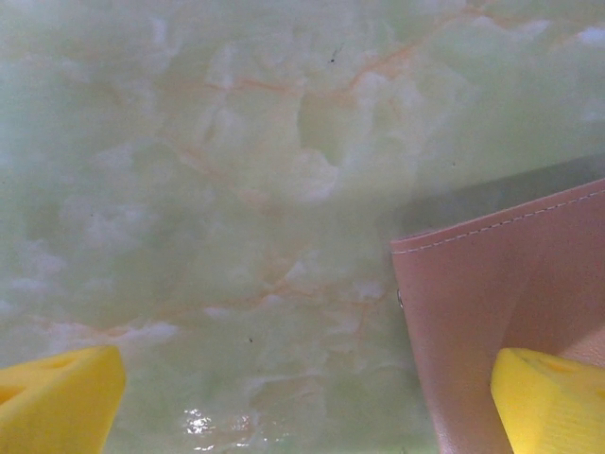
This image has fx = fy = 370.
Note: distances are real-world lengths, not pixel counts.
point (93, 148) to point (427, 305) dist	98 mm.
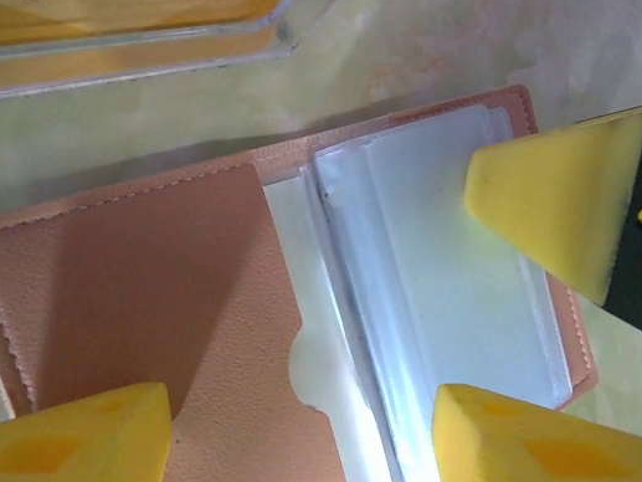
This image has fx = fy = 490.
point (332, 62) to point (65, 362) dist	95 mm.
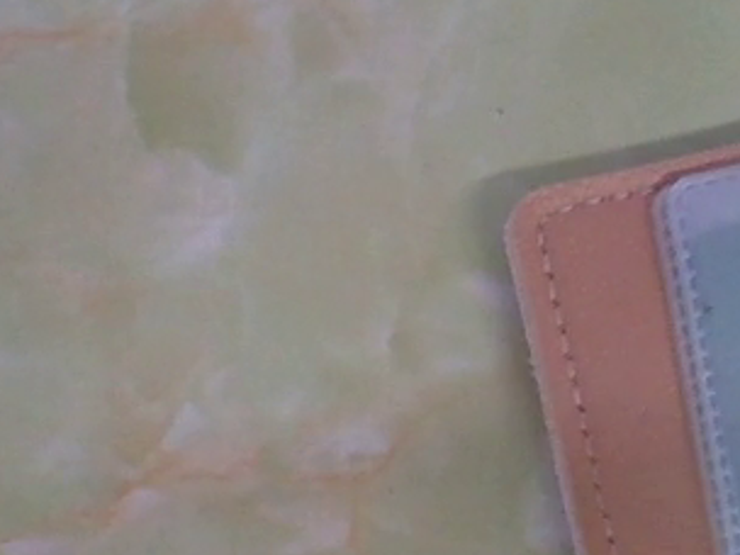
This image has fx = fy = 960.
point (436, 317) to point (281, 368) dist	19 mm.
